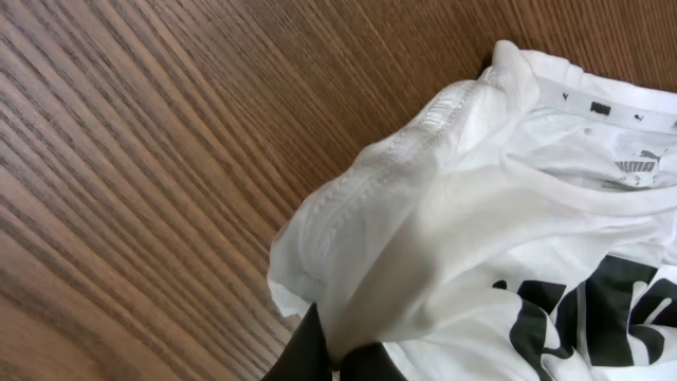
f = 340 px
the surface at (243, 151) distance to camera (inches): 5.6
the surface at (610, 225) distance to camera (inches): 7.0
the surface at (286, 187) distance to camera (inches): 6.0
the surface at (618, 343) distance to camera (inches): 7.5
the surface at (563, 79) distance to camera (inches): 6.2
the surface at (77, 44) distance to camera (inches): 4.7
